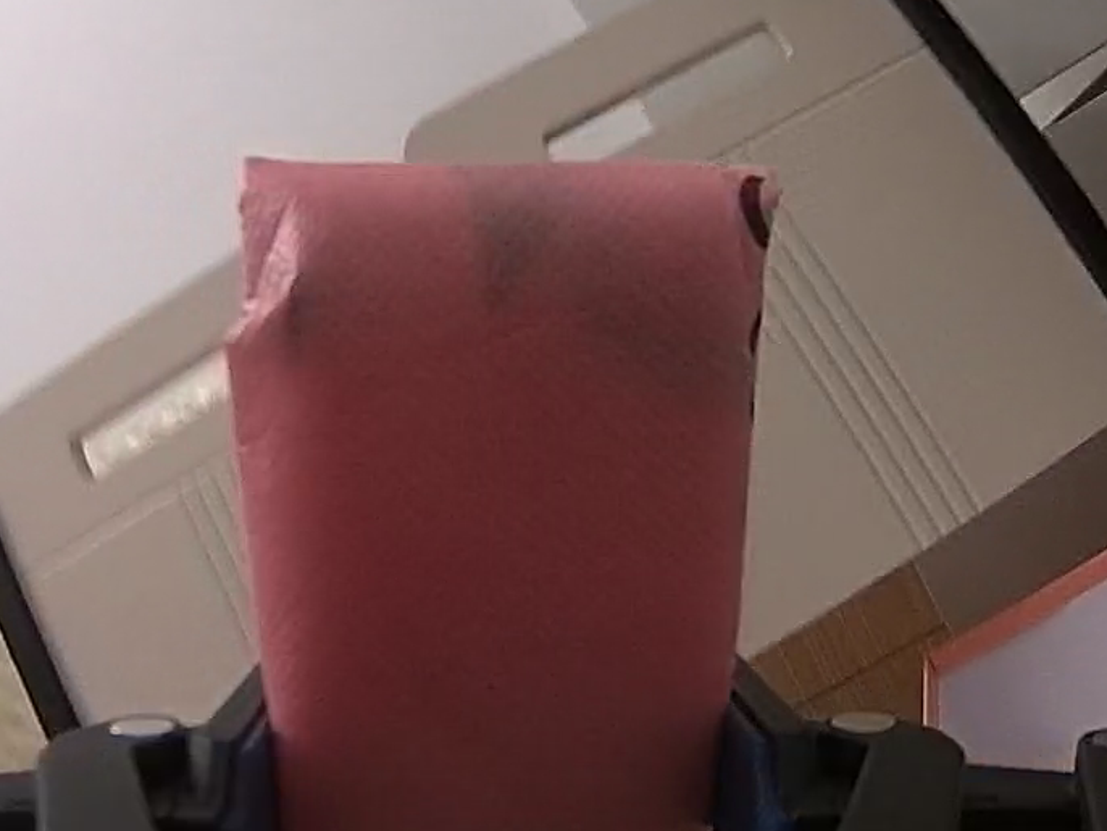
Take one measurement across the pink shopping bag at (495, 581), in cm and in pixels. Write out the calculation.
True size ≈ 4.3 cm
Edge pixels: (249, 576), (741, 586)
Apparent size = √((741 − 249)² + (586 − 576)²) = 492 px
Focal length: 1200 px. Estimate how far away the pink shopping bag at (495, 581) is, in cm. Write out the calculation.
Distance = focal length × true size ÷ apparent size = 1200 × 4.3 ÷ 492 = 10.5 cm
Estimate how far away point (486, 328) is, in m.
0.098
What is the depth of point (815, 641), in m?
1.054
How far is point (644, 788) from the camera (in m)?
0.104
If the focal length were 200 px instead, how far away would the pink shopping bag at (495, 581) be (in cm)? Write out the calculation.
Distance = focal length × true size ÷ apparent size = 200 × 4.3 ÷ 492 = 1.7 cm
